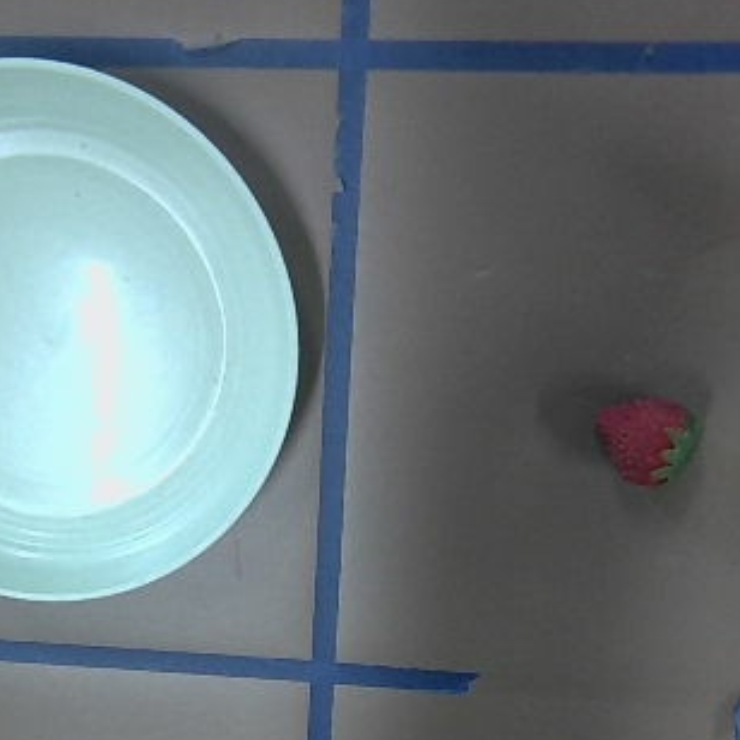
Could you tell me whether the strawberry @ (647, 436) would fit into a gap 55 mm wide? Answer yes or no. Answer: yes
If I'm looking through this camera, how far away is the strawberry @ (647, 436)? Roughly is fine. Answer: The distance between the lens and the strawberry @ (647, 436) is 391 mm.
